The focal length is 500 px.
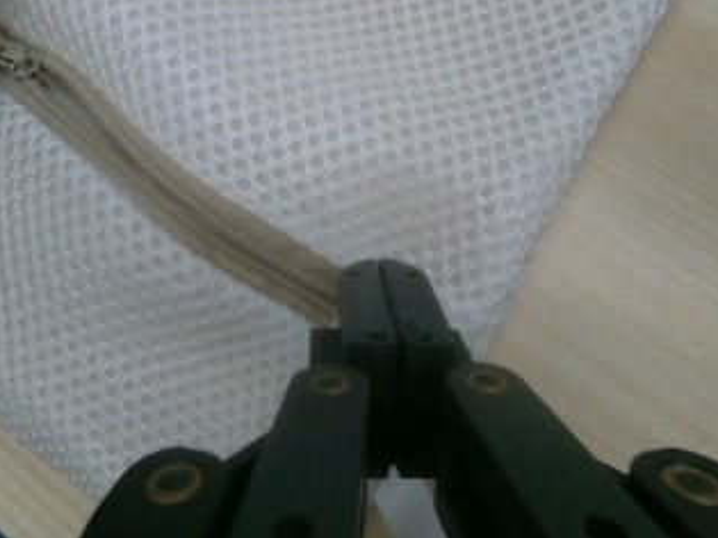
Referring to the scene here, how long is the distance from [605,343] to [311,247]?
6.8 cm

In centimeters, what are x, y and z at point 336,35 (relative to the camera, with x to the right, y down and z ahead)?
(-0.6, -5.6, 11.9)

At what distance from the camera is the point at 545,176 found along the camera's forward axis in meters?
0.114

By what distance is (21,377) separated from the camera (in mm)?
117

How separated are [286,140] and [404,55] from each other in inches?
1.36

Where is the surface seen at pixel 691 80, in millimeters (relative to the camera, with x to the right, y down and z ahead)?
(74, -42, 114)

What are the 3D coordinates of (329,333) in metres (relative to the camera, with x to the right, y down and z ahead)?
(-0.005, 0.011, 0.084)

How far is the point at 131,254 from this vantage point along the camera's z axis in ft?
0.360

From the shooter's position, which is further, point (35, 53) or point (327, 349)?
point (35, 53)

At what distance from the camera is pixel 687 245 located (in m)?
0.112

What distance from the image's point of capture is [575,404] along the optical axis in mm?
112

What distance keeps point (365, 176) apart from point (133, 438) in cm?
7.3

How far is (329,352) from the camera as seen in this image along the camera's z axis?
8.0 cm

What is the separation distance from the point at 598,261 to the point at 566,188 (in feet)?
0.058

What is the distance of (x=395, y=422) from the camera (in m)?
0.073

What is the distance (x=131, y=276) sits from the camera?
104mm

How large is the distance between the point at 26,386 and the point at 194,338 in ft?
0.176

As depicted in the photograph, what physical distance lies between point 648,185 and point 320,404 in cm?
9.3

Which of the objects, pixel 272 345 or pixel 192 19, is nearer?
pixel 272 345

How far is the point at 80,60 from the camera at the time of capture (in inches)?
4.92

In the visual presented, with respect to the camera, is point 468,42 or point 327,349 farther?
point 468,42
